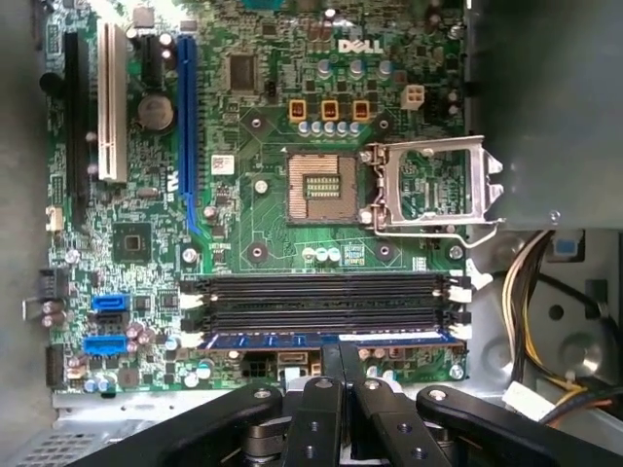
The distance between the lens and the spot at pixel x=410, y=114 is 227 millimetres.
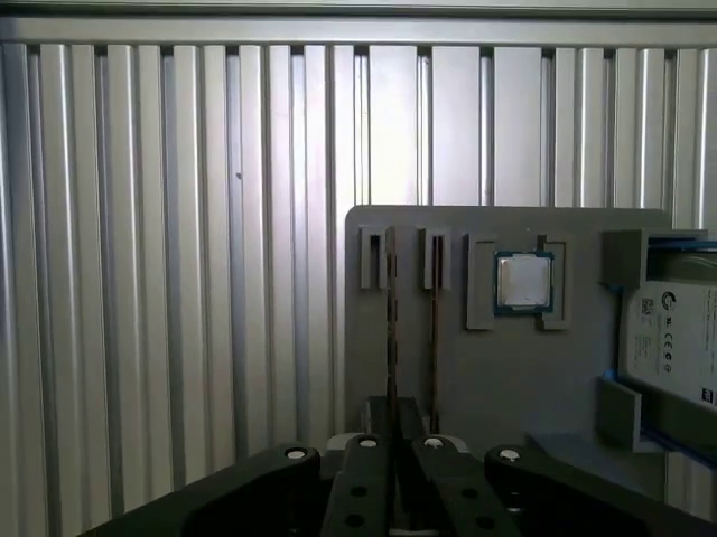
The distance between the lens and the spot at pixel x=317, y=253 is 276 millimetres.
